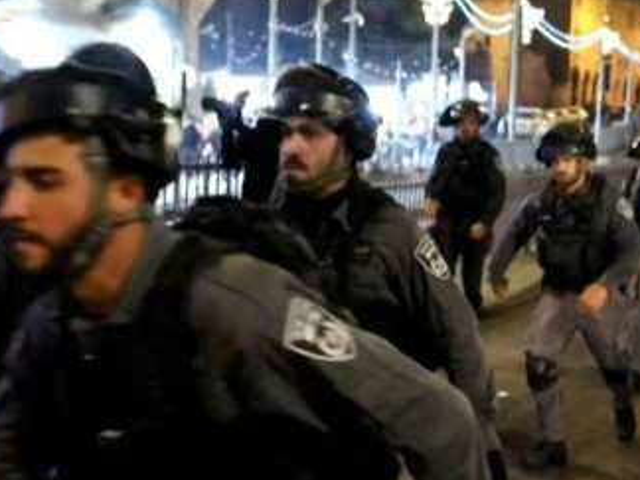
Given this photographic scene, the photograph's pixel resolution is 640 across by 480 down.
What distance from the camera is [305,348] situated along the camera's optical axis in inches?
87.2

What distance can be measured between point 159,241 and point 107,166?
0.58 feet

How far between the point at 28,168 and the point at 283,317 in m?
0.58

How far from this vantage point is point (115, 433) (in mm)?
2319

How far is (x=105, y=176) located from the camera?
235 centimetres

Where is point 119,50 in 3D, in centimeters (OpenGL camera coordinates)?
(-63, 59, -376)

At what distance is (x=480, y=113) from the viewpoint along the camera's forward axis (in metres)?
9.76

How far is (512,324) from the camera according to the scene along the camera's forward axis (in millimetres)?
11353

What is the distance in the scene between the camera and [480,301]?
1123 cm

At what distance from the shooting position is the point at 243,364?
221 cm

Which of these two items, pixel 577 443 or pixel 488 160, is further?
pixel 488 160

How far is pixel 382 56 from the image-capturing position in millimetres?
51232

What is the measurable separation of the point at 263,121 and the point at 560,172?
2.78 m

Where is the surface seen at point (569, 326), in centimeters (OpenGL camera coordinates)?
(147, -51, -688)

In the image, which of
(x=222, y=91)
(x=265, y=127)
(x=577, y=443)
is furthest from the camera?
(x=222, y=91)

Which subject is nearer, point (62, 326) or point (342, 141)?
point (62, 326)

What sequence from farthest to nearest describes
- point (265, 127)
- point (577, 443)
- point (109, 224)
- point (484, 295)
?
point (484, 295) → point (577, 443) → point (265, 127) → point (109, 224)

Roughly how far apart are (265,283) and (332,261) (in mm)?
1470

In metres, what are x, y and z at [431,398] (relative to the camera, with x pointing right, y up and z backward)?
(0.22, -0.31, -2.30)

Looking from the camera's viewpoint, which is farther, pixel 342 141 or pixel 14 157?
pixel 342 141

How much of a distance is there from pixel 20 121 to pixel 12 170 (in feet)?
0.33

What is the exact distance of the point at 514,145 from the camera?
29077mm

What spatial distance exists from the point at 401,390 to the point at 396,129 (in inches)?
1423
